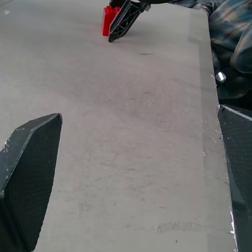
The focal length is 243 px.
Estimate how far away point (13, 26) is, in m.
0.366
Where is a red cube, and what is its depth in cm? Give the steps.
Location: (108, 19)
Edge pixels: (101, 31), (113, 6)
Span in the image = sqrt((113 - 101)^2 + (31 - 6)^2) = 28 px
Real span ≈ 4.1 cm
Depth = focal length * real span / span in the image = 243 * 4.1 / 28 = 35.6 cm
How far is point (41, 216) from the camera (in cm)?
7.6
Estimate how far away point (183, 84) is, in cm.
30.8
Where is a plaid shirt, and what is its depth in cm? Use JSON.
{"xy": [247, 32], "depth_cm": 70.8}
